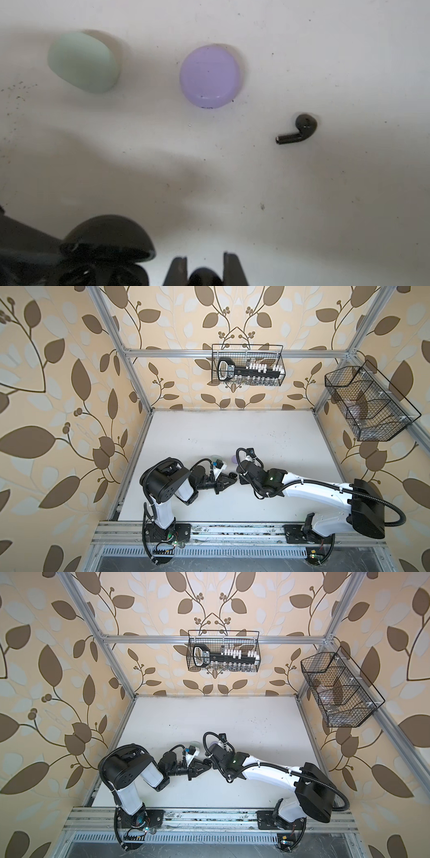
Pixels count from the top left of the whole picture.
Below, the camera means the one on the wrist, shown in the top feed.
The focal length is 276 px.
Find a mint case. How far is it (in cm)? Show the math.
Pixel: (84, 61)
Edges: (52, 42), (117, 81)
Apparent size = sqrt((117 - 52)^2 + (81 - 42)^2) = 76 px
True size: about 6.3 cm
Depth = focal length * true size / apparent size = 276 * 6.3 / 76 = 22.9 cm
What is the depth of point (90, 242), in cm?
13.5
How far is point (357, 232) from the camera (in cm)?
19.3
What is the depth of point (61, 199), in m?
0.224
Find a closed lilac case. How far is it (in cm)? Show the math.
Pixel: (210, 75)
Edges: (200, 47), (220, 107)
Apparent size = sqrt((220 - 200)^2 + (107 - 47)^2) = 63 px
True size: about 4.9 cm
Depth = focal length * true size / apparent size = 276 * 4.9 / 63 = 21.5 cm
